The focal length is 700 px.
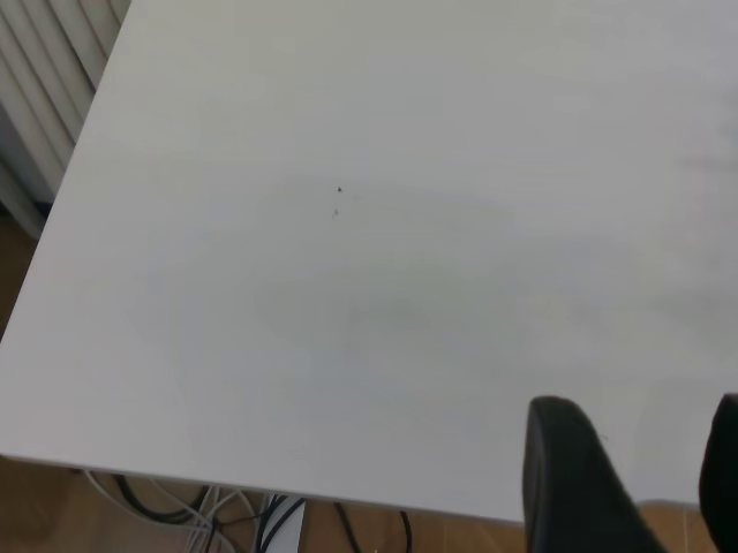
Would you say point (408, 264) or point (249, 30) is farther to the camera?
point (249, 30)

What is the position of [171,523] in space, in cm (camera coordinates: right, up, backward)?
(-40.7, -47.4, -141.0)

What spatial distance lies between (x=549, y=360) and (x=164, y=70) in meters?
0.403

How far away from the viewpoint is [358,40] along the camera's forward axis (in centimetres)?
62.8

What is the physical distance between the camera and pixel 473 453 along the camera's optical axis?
1.507 ft

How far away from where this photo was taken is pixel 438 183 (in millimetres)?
557

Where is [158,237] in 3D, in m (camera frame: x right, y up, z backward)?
(-0.165, 0.036, -0.536)

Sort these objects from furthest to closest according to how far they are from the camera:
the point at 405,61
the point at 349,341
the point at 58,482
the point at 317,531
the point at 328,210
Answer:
the point at 58,482, the point at 317,531, the point at 405,61, the point at 328,210, the point at 349,341

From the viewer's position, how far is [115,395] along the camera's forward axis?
18.87 inches

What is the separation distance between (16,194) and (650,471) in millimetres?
1317

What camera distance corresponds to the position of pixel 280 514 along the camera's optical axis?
1.334 meters

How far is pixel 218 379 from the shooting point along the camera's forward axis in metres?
0.483

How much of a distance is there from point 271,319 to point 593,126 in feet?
1.008

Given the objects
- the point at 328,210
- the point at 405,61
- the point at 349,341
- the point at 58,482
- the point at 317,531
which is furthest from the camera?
the point at 58,482

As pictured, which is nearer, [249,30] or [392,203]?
[392,203]

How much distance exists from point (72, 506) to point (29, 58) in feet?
2.894

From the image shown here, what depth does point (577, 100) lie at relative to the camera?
595 millimetres

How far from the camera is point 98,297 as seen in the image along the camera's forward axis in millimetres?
513

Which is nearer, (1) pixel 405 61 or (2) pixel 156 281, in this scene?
(2) pixel 156 281

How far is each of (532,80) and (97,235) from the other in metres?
0.376

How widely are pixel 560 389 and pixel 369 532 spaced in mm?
956

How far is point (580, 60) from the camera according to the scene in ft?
2.020

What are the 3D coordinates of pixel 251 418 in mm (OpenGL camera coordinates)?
(-83, -89, -471)
